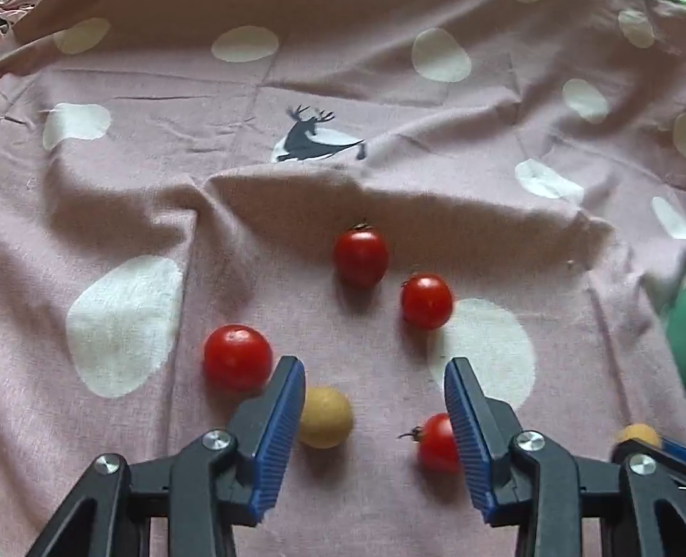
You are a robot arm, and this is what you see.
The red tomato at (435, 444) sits 15 cm from the camera.
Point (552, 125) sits 34 cm from the camera.
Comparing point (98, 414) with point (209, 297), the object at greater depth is point (209, 297).
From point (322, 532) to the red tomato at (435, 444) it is 6 cm.
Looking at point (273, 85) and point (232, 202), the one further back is point (273, 85).
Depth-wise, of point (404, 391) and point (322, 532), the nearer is point (322, 532).
